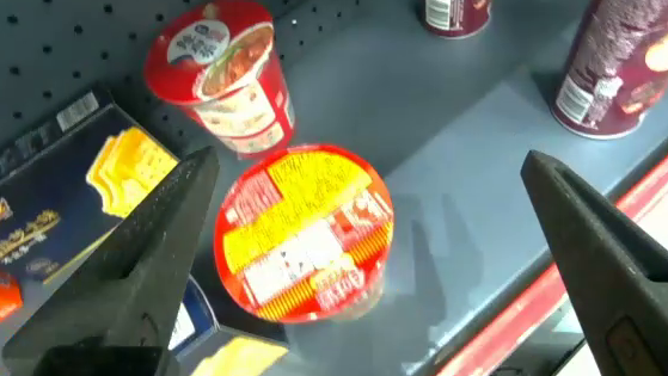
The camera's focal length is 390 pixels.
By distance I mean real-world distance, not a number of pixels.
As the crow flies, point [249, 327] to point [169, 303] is 15 cm.
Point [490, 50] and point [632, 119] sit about 13 cm from each other.
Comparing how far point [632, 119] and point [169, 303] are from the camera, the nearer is point [169, 303].
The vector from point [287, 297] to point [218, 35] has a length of 21 cm.
